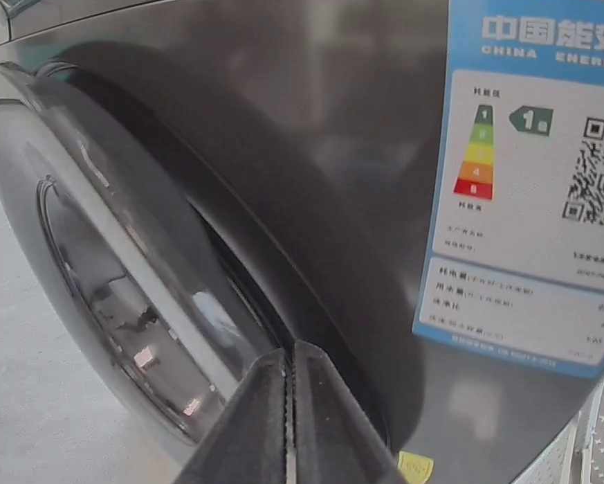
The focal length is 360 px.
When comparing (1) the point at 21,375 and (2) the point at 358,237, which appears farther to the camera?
(1) the point at 21,375

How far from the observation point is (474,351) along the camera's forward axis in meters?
0.126

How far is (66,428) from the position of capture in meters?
0.672

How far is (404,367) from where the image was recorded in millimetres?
152

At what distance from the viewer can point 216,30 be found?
0.345ft

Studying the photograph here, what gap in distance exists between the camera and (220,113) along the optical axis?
12.7 centimetres

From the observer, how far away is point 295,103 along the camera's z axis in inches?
4.21

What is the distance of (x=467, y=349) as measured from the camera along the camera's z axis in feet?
0.418

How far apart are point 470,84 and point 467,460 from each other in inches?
7.19

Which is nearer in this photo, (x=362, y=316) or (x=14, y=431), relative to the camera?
(x=362, y=316)

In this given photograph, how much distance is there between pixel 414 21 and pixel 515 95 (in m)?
0.031

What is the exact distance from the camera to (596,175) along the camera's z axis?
0.073m

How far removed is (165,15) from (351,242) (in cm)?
11.0

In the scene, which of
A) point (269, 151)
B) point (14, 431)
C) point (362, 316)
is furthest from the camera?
point (14, 431)

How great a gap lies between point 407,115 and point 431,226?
0.035 metres

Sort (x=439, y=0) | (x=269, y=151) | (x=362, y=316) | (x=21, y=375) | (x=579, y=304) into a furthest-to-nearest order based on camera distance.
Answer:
(x=21, y=375)
(x=362, y=316)
(x=269, y=151)
(x=579, y=304)
(x=439, y=0)

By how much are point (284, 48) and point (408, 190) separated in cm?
5.7

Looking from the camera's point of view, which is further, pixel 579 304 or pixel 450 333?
pixel 450 333

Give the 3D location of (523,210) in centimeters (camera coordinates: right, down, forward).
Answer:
(6.0, -0.6, 8.9)

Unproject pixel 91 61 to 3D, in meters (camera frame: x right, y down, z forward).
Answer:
(-0.112, -0.090, 0.155)

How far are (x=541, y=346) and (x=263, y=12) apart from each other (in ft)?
0.462

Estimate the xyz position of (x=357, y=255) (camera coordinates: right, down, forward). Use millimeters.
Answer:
(20, 5, 130)

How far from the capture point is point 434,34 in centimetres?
7.4
